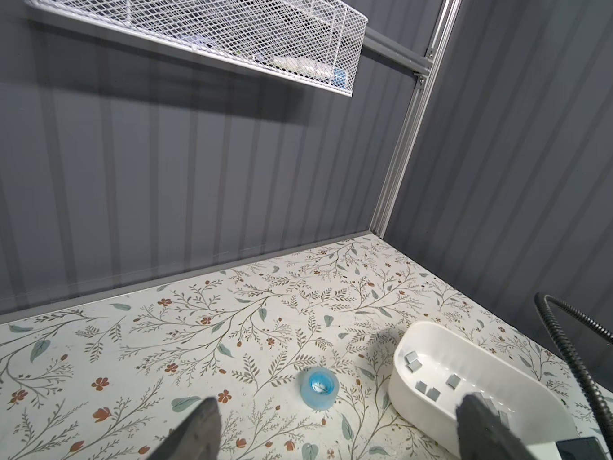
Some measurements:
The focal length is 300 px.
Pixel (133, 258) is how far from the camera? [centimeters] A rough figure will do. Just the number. 55
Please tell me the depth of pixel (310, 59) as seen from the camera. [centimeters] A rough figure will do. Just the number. 45
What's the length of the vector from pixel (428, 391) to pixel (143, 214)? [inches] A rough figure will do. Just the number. 21
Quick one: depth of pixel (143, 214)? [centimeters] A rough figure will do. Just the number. 53
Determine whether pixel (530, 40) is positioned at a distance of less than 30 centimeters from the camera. nope
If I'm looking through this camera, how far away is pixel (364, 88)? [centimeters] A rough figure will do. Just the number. 70
